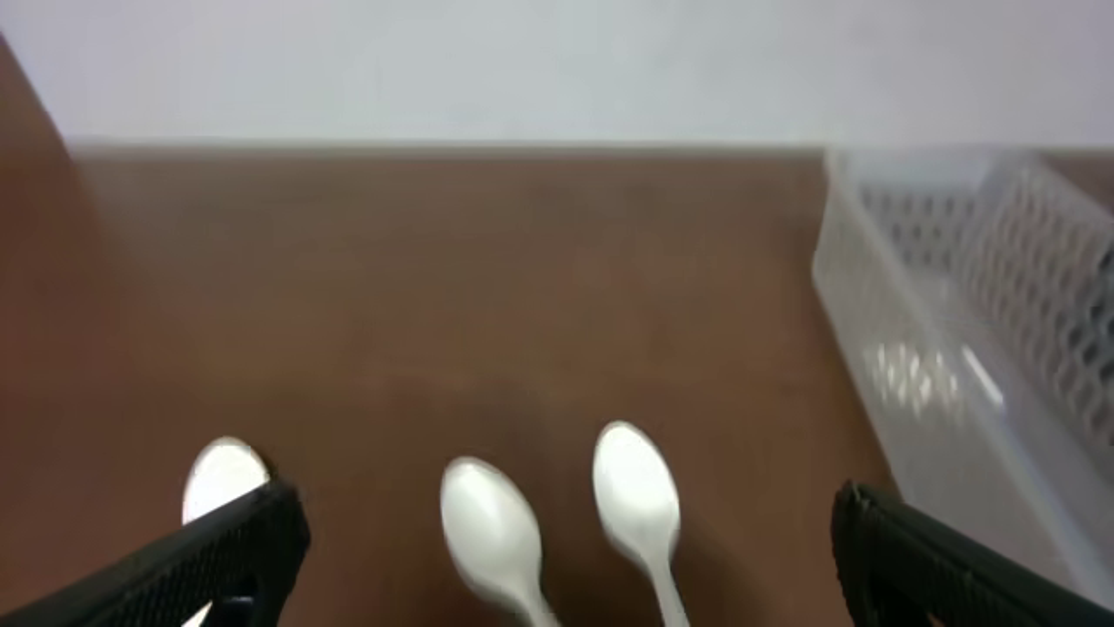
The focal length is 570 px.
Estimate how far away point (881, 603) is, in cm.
8.2
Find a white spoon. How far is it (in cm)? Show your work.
Pixel: (632, 479)
Endpoints: (606, 533), (679, 518)
Apparent size = √((679 - 606)² + (533 - 518)²) = 75 px
Actual size ≈ 3.4 cm
Distance from the camera = focal length × actual size / apparent size = 570 × 3.4 / 75 = 25.8 cm
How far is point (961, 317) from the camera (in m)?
0.372
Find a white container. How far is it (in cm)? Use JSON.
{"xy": [965, 260], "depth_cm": 39.1}
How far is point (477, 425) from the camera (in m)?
0.305
